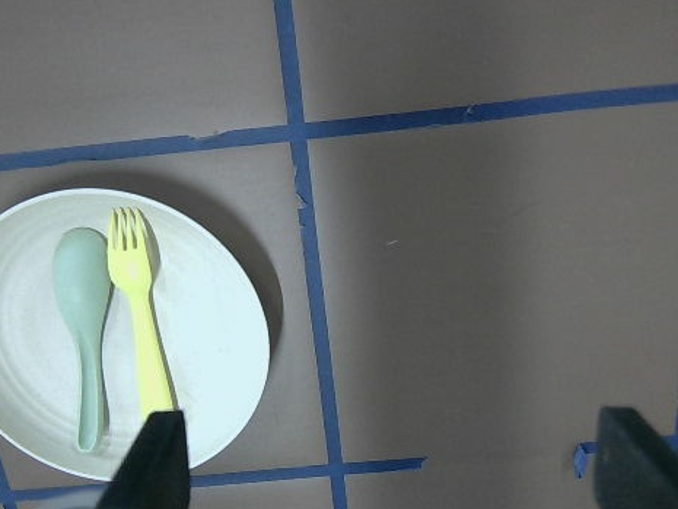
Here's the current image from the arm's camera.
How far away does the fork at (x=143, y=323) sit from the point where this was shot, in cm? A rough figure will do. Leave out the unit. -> 43
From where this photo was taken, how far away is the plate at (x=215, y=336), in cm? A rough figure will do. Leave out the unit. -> 44
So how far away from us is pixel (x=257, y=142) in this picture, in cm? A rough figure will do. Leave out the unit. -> 40
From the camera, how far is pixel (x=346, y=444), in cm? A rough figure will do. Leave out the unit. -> 47
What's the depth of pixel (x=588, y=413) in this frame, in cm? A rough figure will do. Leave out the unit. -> 46
